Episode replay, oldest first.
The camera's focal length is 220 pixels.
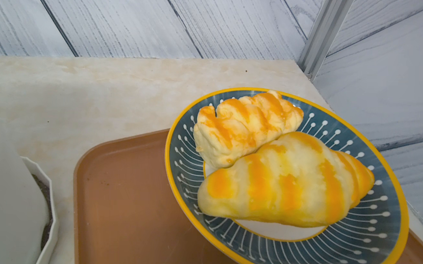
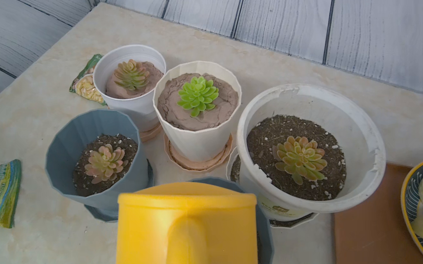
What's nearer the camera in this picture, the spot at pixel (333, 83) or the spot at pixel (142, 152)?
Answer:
spot at pixel (142, 152)
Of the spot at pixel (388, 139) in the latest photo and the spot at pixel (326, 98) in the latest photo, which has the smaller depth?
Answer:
spot at pixel (326, 98) in the latest photo
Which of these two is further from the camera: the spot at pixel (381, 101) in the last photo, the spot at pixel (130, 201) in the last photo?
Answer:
spot at pixel (381, 101) in the last photo
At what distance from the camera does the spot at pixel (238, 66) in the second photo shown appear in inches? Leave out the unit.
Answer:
21.8
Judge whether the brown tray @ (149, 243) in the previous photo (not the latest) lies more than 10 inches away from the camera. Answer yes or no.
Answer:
no
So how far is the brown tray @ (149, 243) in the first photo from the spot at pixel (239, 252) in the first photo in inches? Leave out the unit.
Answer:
2.8
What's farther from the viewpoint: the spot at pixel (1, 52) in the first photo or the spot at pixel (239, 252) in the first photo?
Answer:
spot at pixel (1, 52) in the first photo
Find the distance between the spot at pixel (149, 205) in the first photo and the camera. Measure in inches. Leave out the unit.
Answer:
7.3
